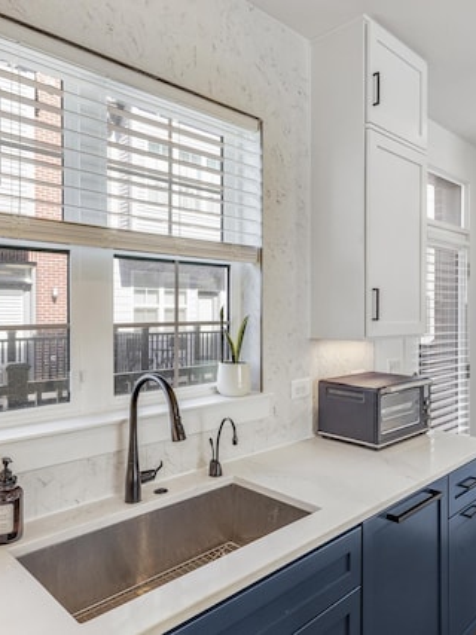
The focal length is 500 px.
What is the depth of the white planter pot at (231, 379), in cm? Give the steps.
Edge pixels: (215, 381), (251, 380)
Real size ≈ 13.8 cm
Size in pixels = √((251 - 215)² + (381 - 380)²) = 36 px
Distance = focal length · real size / size in pixels = 500 · 13.8 / 36 = 191.7 cm
